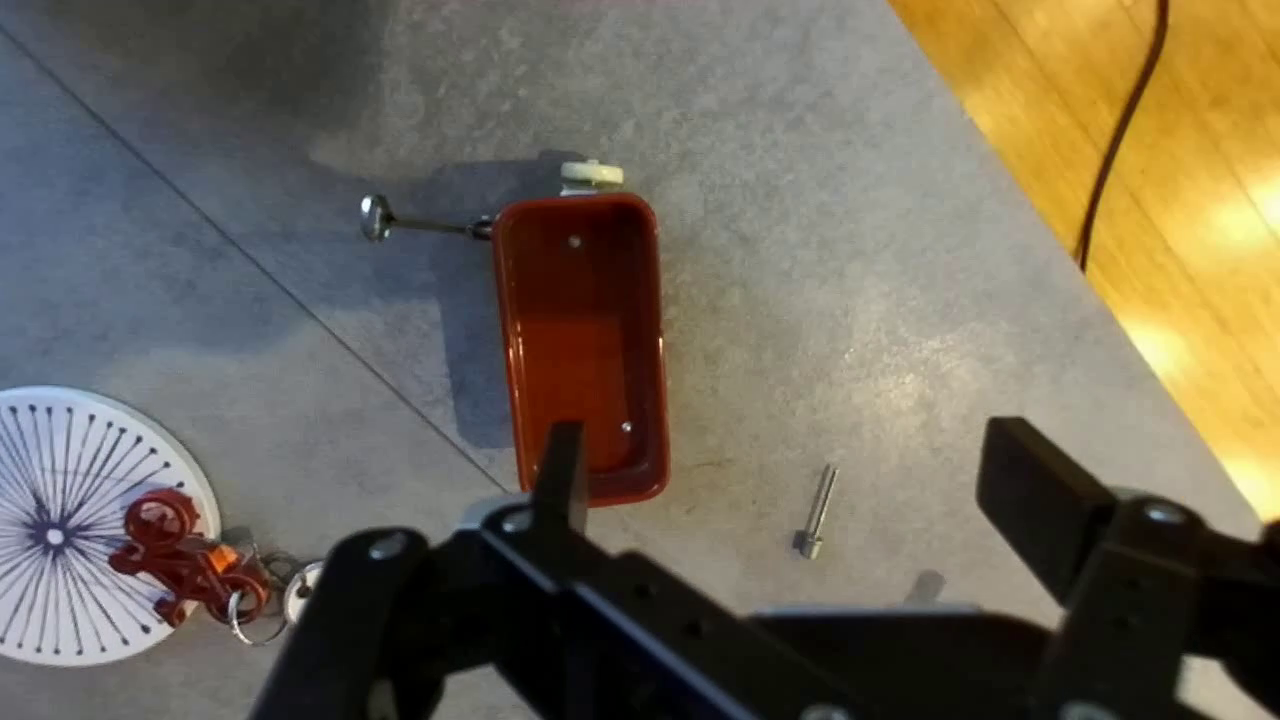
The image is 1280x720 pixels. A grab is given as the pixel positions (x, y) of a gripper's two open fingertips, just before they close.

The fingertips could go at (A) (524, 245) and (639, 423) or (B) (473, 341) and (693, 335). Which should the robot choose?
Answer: B

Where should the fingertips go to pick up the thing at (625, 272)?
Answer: [[478, 352], [688, 334]]

